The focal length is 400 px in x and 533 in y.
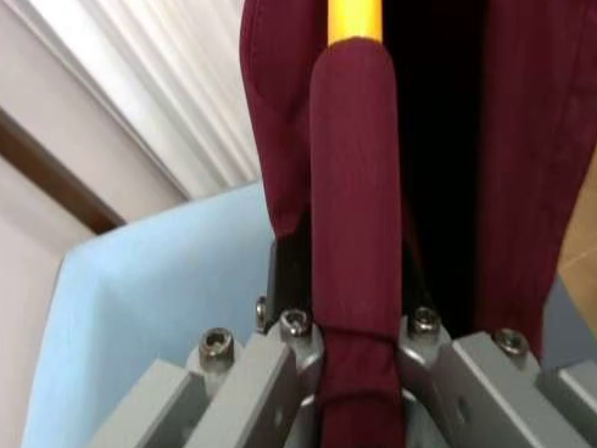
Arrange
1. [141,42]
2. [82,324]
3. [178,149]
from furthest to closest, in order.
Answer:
[178,149] > [141,42] > [82,324]

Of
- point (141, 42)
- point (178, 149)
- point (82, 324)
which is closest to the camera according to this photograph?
point (82, 324)

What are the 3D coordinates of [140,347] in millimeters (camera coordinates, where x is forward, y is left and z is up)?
(665, 269, -158)

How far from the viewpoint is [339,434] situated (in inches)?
3.78

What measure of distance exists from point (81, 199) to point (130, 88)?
489mm

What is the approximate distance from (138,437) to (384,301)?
0.06 m

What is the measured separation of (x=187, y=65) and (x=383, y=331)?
1.08m

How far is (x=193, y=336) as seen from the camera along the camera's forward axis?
754mm

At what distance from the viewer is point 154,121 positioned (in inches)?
46.20

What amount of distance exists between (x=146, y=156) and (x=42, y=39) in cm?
37.9

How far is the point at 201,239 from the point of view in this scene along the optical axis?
688 mm

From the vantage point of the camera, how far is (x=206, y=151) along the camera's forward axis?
124.2 centimetres

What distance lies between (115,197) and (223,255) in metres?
0.53

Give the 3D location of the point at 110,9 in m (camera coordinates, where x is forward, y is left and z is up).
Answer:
(0.951, 0.457, 0.391)

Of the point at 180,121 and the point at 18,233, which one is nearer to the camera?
the point at 18,233

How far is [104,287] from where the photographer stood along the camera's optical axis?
0.65m

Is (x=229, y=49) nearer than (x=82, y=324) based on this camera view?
No

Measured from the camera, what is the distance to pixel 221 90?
45.07 inches

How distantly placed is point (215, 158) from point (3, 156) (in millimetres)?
679

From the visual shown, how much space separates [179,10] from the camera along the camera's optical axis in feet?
3.31

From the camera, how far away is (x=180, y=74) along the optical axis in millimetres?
1071

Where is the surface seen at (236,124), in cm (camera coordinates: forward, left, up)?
(120.8, 18.8, 22.7)
